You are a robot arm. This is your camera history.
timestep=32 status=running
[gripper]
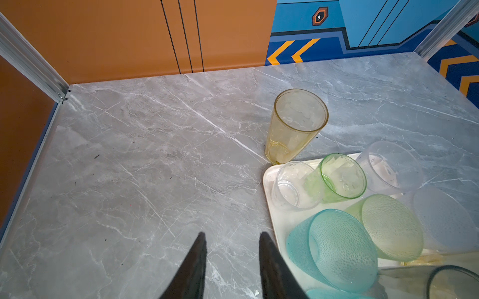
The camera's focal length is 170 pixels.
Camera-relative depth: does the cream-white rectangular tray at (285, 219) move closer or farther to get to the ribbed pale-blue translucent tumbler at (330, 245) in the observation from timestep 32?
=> Closer.
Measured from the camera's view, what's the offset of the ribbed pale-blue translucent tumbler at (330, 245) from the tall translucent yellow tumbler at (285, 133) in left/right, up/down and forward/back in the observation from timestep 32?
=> Right: 33 mm, down: 126 mm, back: 64 mm.
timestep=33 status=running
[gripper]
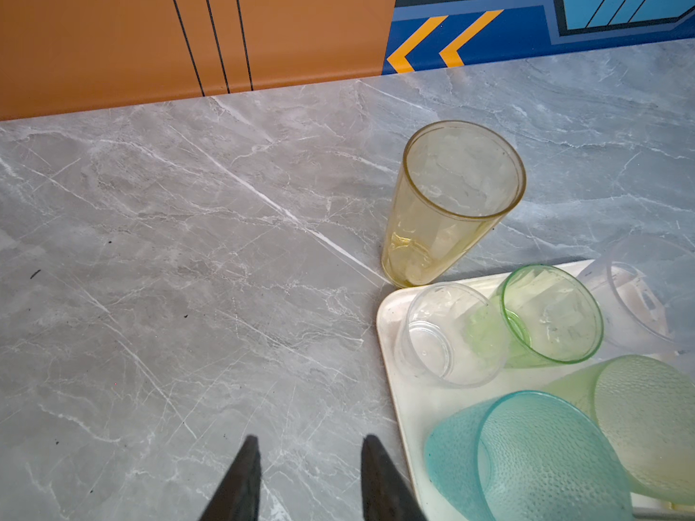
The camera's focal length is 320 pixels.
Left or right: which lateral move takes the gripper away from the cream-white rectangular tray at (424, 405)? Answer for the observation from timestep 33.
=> Left.
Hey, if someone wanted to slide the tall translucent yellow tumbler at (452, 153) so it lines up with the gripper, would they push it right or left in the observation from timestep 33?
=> Left.
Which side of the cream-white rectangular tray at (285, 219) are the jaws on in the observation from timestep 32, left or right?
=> Left.
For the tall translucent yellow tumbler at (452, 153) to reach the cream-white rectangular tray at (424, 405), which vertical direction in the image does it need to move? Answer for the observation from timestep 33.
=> Down.
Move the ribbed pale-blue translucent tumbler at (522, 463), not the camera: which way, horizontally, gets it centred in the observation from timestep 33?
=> Left.
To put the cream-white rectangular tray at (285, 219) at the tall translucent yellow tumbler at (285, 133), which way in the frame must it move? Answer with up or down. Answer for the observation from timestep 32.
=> Up.
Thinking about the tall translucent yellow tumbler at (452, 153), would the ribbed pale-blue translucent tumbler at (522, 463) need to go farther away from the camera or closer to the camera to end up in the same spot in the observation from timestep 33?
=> Farther.
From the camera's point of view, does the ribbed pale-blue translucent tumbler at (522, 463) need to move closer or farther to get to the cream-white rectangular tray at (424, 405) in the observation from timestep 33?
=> Farther.
